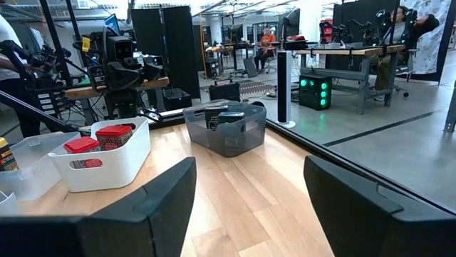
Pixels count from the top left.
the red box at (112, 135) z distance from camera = 47.7 cm
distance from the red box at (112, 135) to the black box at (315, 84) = 356.0 cm
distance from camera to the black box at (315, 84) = 357.4 cm
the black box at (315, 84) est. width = 48.1 cm
